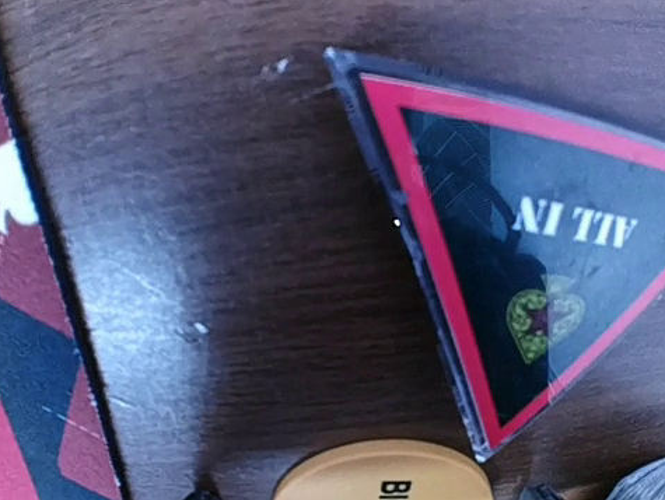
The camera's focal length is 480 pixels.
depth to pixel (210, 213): 6.7 cm
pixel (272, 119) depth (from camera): 6.2 cm
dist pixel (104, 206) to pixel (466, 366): 5.9 cm
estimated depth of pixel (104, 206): 6.7 cm
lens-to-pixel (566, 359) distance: 6.4 cm
